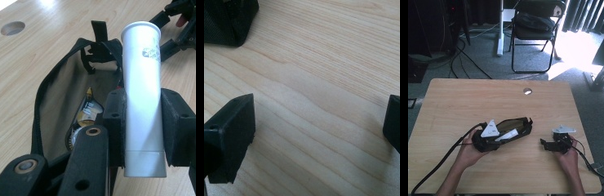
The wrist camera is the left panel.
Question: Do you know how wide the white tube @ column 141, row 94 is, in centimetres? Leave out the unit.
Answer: 1.9

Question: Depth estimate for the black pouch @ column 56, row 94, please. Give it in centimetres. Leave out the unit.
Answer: 19.8

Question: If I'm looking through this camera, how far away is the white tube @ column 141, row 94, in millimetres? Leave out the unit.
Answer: 97

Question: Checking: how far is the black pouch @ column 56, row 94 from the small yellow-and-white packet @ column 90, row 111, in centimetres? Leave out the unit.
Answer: 4.9

